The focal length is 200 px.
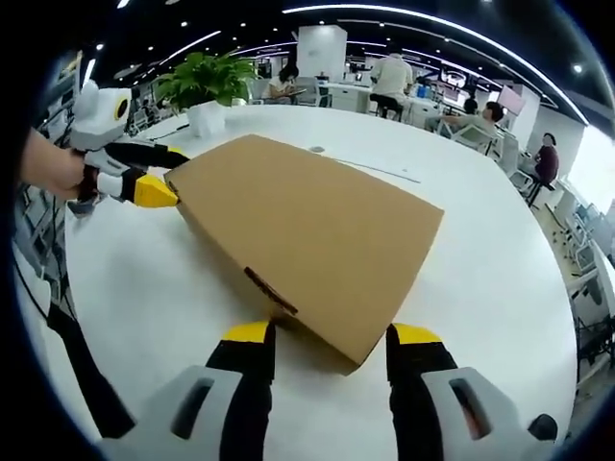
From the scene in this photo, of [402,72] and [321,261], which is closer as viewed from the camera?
[321,261]

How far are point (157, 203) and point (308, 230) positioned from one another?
0.149 m

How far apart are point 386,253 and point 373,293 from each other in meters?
0.030

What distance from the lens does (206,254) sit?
0.755 ft

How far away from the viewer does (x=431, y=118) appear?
2.079 meters

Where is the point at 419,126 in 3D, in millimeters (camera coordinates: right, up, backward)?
(1375, 1520, -2315)

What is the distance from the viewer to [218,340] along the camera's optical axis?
159mm

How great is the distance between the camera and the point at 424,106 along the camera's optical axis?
2118 mm

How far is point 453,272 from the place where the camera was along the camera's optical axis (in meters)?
0.231

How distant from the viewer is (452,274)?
229 mm

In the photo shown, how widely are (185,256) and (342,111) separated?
3.021 feet

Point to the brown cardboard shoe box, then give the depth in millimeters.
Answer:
(307,230), 134 millimeters

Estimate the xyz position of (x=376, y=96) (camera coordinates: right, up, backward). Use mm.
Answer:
(665, 1680, -1989)

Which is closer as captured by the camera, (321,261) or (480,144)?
(321,261)

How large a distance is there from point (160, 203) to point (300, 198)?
13.5 cm

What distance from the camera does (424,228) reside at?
5.44 inches

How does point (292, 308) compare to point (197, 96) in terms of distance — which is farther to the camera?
point (197, 96)

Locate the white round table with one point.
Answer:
(501, 279)

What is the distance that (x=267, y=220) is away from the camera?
0.139 metres

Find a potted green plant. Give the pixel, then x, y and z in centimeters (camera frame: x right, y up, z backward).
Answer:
(207, 86), at (-35.4, 45.5, -42.4)
